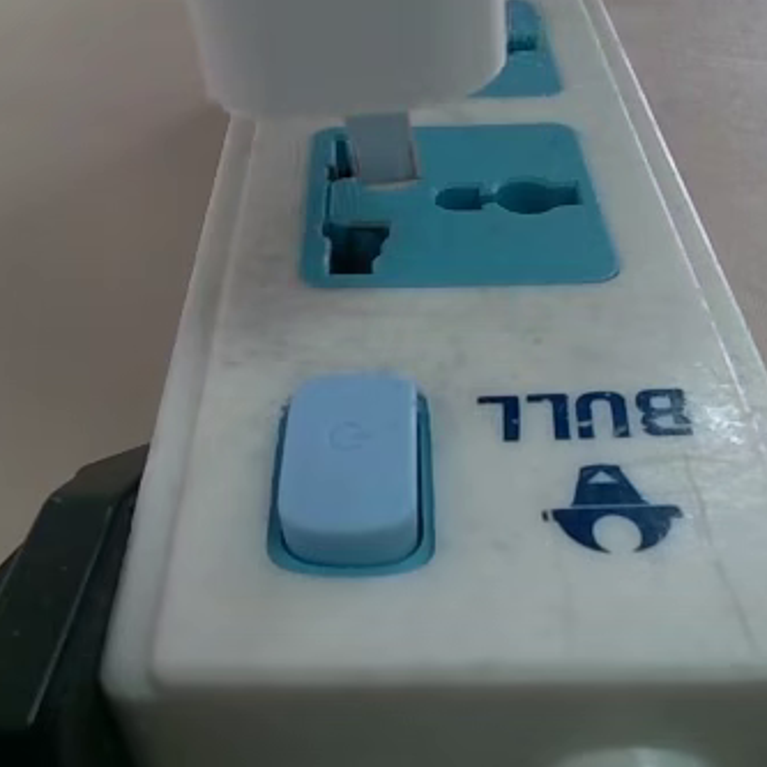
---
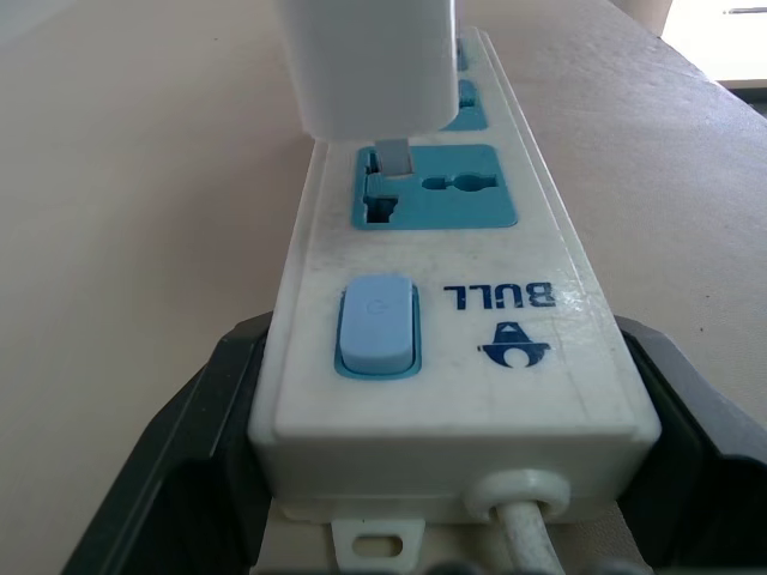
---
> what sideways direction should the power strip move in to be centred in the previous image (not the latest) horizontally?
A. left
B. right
A. left
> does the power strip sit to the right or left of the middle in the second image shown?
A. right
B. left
A. right
